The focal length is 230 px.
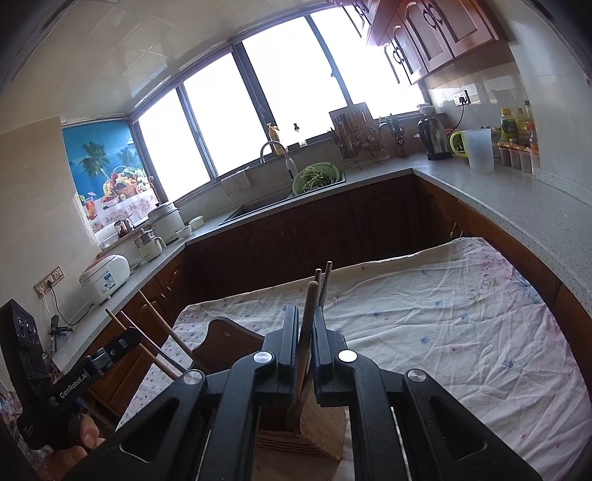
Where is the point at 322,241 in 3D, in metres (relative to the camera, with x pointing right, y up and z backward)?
(0.117, 0.069, -1.233)

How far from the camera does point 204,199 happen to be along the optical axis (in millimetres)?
1834

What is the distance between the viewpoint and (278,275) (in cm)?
138.4

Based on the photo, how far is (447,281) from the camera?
34.8 centimetres

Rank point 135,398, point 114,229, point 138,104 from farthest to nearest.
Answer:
point 138,104
point 114,229
point 135,398

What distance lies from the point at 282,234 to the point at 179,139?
1557mm

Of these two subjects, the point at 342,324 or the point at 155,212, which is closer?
the point at 342,324

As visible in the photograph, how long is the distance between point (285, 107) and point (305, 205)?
101.9 cm

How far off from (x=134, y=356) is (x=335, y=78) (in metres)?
2.240

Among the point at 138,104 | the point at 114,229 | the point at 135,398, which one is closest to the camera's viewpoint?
the point at 135,398

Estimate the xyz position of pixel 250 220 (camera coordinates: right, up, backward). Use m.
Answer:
(-0.279, 0.186, -1.236)

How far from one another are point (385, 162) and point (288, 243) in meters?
0.781

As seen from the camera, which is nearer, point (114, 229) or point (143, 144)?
point (114, 229)

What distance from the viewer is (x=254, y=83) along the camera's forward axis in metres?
1.478

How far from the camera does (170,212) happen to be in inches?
62.69

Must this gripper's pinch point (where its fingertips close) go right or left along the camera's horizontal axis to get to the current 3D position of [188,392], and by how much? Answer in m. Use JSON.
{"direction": "left", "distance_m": 0.036}

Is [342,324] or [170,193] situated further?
[170,193]

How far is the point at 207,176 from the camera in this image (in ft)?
6.310

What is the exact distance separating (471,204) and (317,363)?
0.644 meters

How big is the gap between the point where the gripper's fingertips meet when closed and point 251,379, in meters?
0.067

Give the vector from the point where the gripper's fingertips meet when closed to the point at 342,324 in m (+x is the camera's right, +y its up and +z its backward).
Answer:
(0.070, -0.084, -0.243)

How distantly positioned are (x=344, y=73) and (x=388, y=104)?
428 mm

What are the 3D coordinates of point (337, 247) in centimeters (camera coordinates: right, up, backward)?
(19.9, 3.6, -123.9)

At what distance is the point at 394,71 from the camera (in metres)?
1.115

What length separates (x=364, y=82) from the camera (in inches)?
53.59

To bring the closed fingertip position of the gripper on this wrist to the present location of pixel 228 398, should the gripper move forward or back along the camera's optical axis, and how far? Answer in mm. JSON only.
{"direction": "back", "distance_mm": 74}

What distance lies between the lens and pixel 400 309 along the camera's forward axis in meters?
0.344
